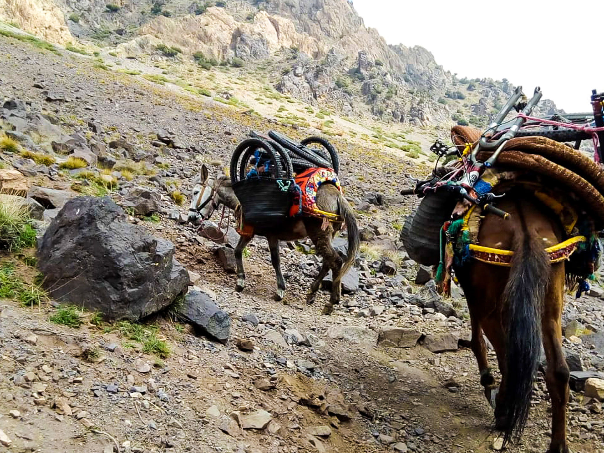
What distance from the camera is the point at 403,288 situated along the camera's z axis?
7.58 metres

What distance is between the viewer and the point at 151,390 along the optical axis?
3.22 m

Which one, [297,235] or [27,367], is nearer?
[27,367]

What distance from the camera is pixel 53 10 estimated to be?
52136mm

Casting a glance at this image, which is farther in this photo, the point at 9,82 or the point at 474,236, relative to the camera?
the point at 9,82

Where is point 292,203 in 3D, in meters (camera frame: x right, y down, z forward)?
(-0.14, -0.34, 6.45)

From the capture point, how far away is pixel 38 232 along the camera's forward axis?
4.74 m

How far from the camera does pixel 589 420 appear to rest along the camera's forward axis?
12.6ft

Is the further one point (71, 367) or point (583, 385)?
point (583, 385)

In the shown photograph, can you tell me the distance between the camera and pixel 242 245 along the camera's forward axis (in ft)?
23.3

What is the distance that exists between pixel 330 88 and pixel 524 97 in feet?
182

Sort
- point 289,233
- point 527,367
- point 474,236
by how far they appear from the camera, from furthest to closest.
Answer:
point 289,233 → point 474,236 → point 527,367

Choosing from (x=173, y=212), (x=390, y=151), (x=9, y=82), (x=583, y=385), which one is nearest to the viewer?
(x=583, y=385)

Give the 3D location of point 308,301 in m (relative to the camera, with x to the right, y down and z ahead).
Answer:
(0.11, 1.16, 6.91)

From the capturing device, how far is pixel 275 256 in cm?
706

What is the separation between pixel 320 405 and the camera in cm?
383

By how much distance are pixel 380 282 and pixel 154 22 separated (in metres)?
69.5

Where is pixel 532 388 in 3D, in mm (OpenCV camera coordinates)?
(1632, 1145, 3100)

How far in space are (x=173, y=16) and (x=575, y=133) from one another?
7676cm

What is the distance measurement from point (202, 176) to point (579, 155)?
218 inches

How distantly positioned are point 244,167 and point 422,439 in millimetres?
4687

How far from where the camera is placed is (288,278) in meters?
7.71

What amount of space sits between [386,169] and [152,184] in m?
13.8
